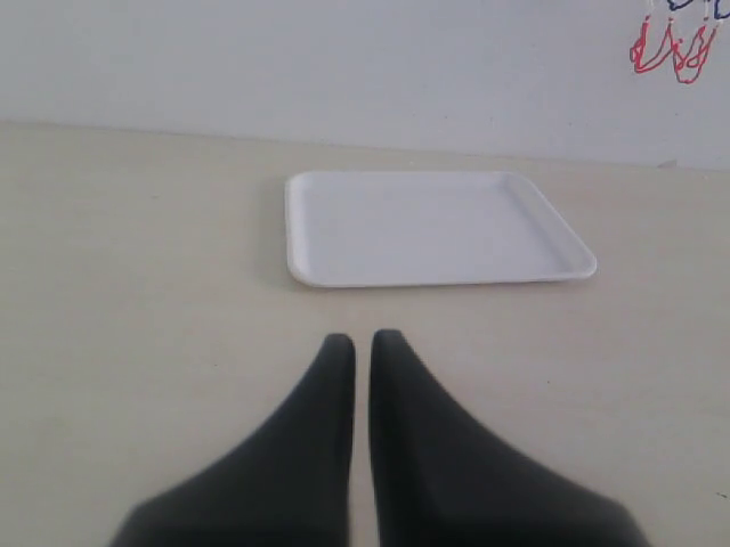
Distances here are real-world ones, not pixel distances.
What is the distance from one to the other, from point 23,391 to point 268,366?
14.2cm

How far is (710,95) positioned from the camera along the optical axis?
620 mm

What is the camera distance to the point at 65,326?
1.252ft

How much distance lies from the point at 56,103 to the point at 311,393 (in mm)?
673

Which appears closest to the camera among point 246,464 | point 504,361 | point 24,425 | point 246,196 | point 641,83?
point 246,464

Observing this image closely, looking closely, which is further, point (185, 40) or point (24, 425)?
point (185, 40)

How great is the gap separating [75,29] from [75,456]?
468 mm

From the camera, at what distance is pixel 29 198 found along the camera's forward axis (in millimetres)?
516

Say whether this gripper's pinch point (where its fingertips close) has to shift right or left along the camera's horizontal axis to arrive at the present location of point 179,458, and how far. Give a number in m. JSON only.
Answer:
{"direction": "left", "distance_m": 0.099}

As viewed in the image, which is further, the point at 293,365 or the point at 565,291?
the point at 565,291

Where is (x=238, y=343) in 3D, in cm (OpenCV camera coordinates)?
(-8.3, 6.4, 37.9)

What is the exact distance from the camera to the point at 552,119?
0.641 meters

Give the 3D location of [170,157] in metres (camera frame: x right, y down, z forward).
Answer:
(-0.208, -0.098, 0.610)

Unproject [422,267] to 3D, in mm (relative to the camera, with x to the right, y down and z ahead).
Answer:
(50, 16, 469)

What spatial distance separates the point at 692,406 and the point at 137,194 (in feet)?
1.591

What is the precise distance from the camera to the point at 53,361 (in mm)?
354

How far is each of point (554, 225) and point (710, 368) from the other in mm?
186

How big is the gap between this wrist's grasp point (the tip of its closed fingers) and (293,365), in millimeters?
254

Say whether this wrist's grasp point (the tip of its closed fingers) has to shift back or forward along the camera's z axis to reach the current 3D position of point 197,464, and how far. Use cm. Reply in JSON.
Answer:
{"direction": "forward", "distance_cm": 18.1}

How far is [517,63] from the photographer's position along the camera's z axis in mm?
603

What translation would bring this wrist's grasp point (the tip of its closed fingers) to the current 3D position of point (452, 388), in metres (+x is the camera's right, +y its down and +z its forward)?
(0.056, 0.057, 0.240)

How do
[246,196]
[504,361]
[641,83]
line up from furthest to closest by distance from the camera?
[641,83], [246,196], [504,361]

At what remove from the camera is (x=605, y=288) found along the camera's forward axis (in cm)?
46.1

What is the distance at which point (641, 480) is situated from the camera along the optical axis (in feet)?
1.025

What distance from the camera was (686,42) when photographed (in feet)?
1.897

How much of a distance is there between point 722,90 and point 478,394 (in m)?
0.489

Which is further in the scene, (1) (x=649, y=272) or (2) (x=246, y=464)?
(1) (x=649, y=272)
